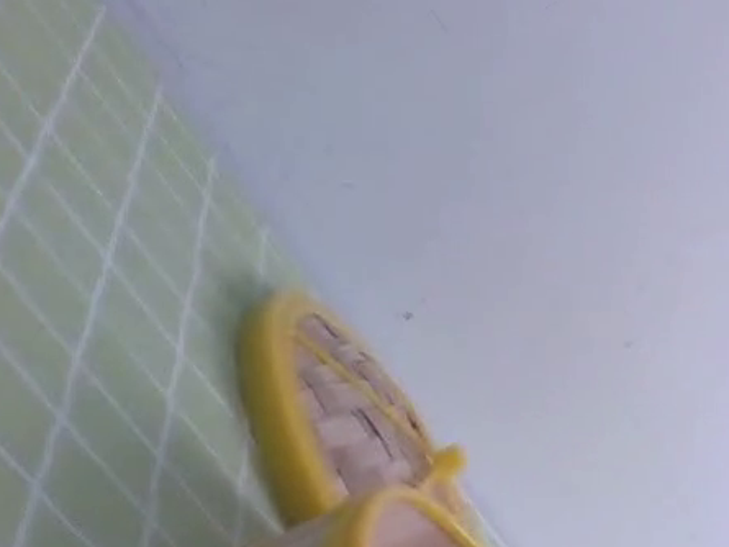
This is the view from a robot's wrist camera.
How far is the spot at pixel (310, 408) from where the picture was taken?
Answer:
0.626 m
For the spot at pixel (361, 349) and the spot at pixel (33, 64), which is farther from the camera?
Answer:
the spot at pixel (361, 349)
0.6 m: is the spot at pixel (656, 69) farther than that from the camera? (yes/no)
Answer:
yes
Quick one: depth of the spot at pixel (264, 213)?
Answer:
0.787 m
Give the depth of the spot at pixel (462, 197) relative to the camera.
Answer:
0.786 m
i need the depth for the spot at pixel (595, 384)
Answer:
0.839 m
